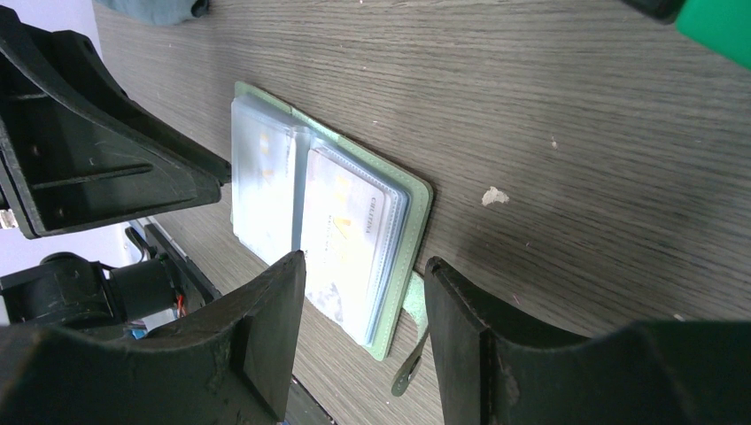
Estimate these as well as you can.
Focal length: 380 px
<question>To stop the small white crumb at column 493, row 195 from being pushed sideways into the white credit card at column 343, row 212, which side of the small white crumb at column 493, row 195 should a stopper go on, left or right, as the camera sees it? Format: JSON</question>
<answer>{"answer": "left"}</answer>
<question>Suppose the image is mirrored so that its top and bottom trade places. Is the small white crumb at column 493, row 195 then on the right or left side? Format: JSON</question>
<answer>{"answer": "right"}</answer>
